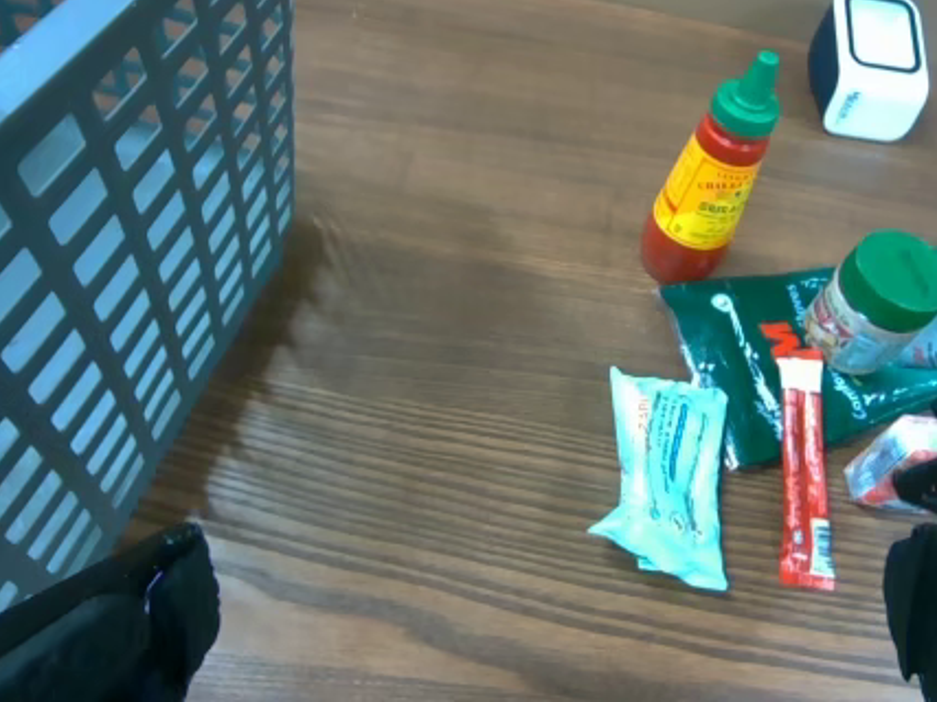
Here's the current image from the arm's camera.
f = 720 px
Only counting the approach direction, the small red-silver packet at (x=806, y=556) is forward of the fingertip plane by 239 mm.
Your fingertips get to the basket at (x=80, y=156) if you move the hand 148 mm left, 19 mm up and 145 mm forward.
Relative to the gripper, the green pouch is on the right.
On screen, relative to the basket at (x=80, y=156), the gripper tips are lower.
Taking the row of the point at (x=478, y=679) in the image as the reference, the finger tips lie above it.
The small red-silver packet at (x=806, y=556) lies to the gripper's right.
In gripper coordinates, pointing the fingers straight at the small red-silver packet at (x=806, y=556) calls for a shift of 143 mm right and 240 mm down.
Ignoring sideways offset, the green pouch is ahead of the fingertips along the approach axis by 382 mm.
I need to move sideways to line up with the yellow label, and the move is 89 mm right.
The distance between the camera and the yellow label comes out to 468 mm.
